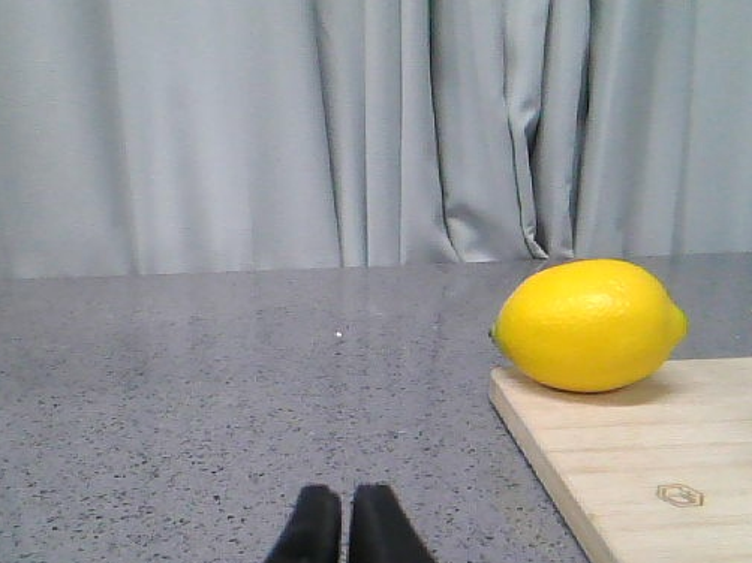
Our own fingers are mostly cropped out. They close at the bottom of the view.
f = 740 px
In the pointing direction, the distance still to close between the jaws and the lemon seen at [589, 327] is 22 centimetres.
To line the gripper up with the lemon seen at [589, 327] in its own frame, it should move 12 centimetres right and 5 centimetres down.
